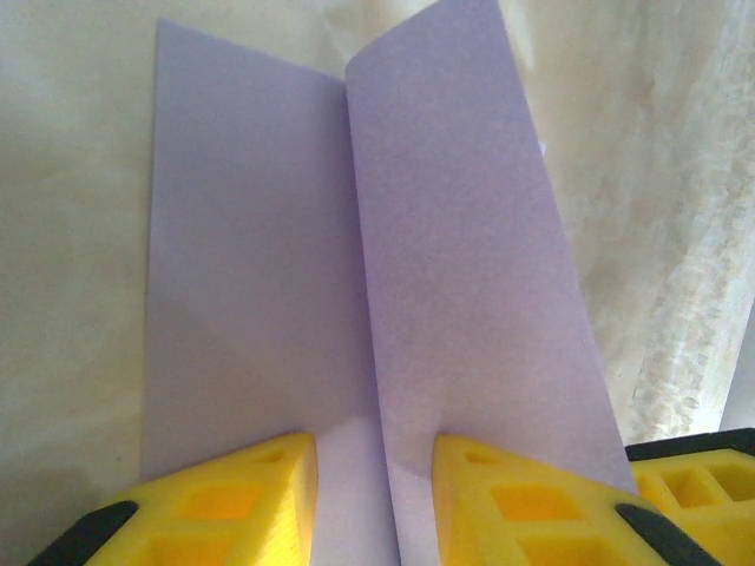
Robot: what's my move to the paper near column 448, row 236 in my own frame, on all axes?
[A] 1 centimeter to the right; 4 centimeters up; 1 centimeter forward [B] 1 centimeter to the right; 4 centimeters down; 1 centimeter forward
[A]
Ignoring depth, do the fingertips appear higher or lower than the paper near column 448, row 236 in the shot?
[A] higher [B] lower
[B]
